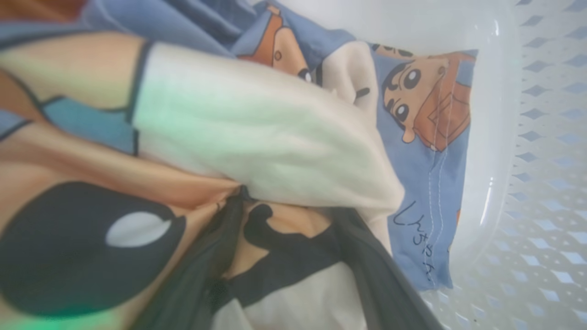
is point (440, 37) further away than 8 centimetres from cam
yes
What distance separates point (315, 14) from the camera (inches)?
5.2 inches
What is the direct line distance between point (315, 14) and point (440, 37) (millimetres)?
87 millimetres
